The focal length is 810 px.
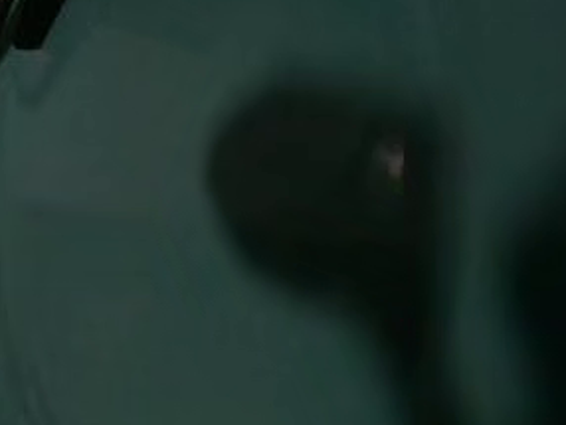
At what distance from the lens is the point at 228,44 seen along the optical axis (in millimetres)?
142

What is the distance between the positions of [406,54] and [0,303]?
0.128m

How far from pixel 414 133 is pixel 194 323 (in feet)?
0.214

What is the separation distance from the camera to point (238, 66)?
0.141 m

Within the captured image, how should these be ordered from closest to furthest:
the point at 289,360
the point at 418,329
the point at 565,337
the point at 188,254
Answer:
the point at 565,337, the point at 418,329, the point at 289,360, the point at 188,254

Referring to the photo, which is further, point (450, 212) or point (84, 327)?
point (84, 327)

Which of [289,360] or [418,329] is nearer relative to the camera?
[418,329]

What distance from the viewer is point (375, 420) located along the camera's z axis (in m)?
0.110

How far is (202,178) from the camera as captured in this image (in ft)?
0.500

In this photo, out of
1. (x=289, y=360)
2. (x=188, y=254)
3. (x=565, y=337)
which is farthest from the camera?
(x=188, y=254)

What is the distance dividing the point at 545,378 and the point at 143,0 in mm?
106

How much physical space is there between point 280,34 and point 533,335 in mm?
66

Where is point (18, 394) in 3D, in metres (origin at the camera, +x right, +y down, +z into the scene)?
(-0.063, 0.043, 0.180)

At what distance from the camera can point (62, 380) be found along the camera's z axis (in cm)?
17.8

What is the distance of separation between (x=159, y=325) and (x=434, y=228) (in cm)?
7.7

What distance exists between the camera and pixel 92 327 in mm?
178

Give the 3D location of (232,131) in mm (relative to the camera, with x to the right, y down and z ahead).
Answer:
(-9, -15, 144)

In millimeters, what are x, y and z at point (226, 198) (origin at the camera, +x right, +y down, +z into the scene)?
(-11, -3, 146)

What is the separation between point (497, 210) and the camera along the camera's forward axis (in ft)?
0.312

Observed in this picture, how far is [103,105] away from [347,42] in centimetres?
7.2

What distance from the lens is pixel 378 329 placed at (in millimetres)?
113

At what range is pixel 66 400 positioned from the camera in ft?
0.576

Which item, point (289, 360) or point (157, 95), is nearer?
point (289, 360)
